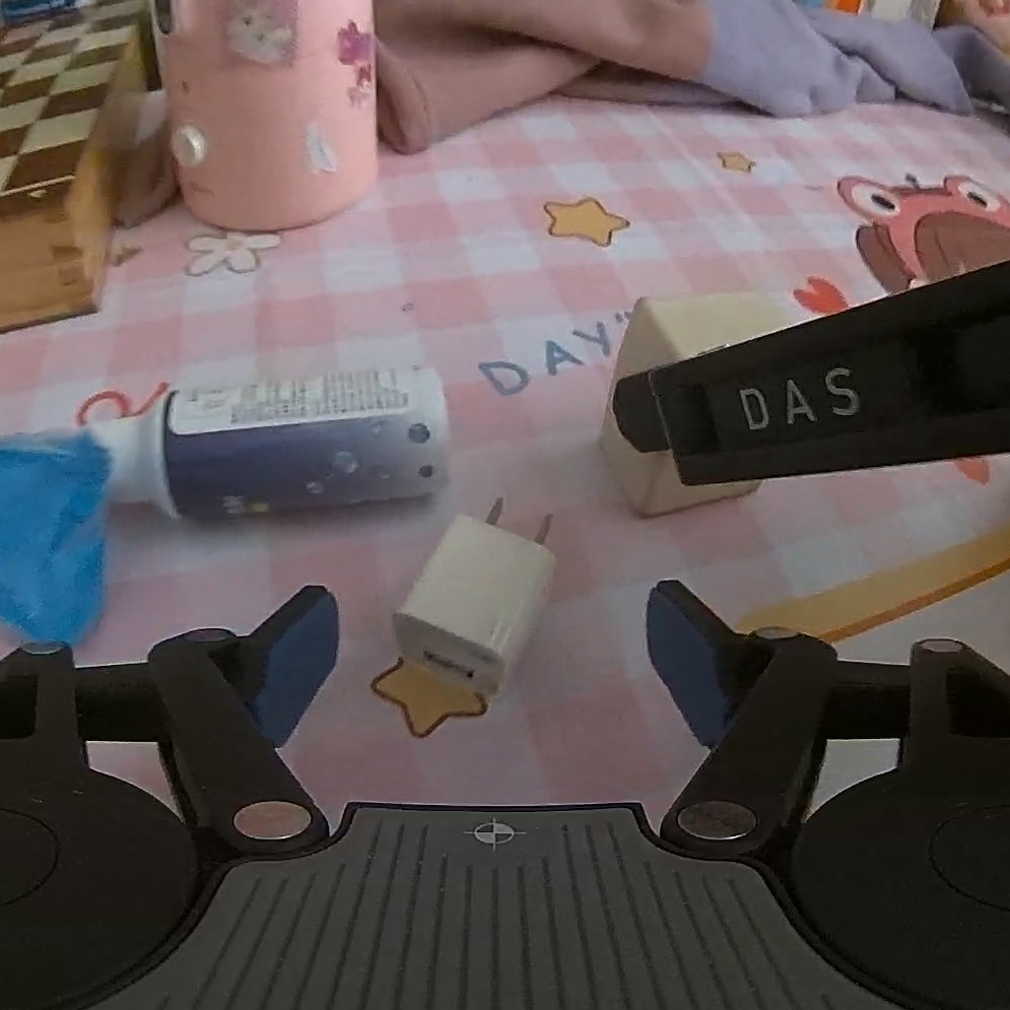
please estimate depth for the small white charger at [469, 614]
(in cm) Roughly 15.1 cm from the viewpoint.
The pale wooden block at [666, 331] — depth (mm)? Roughly 174 mm.
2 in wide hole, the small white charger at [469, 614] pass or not yes
